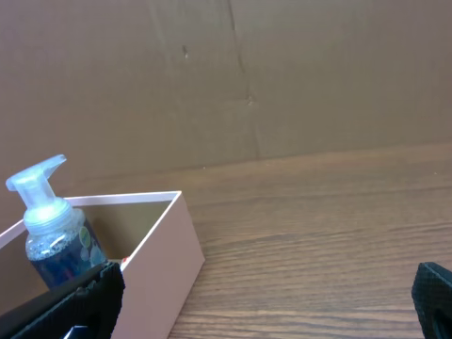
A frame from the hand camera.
Measured left/right from the fingertips, the bottle at (64, 252) sits 20 centimetres left.
The camera's distance to the bottle at (64, 252) comes out to 30 centimetres.
